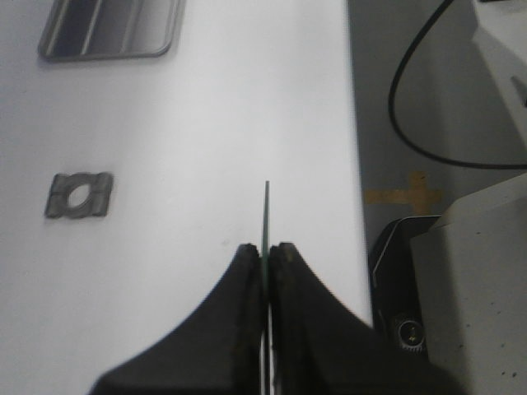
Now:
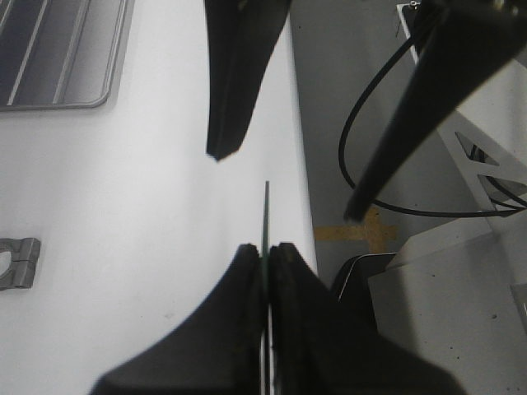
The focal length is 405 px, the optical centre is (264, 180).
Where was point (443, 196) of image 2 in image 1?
[495, 161]
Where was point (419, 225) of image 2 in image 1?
[466, 188]
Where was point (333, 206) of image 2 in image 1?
[378, 169]
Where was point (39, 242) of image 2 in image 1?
[112, 176]
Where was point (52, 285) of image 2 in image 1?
[125, 212]
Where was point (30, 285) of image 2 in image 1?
[105, 214]
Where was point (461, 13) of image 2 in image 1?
moved
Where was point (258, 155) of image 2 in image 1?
[310, 102]
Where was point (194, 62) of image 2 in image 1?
[250, 12]
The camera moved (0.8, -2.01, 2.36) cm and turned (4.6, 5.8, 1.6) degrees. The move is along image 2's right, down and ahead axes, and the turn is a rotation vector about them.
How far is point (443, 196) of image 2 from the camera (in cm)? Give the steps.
In image 1: (495, 161)
Lens distortion: small
Without the rotation = (495, 161) rotated by (-4.6, -5.8, -1.6) degrees = (443, 188)
Parallax in y = 188 − 196 = -8 px, too small to triangulate
Depth by eye ≈ 117.8 cm
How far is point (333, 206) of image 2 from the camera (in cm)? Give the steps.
In image 1: (378, 169)
Lens distortion: small
Without the rotation = (378, 169) rotated by (-4.6, -5.8, -1.6) degrees = (335, 199)
Parallax in y = 199 − 206 = -7 px, too small to triangulate
Depth by eye ≈ 117.4 cm
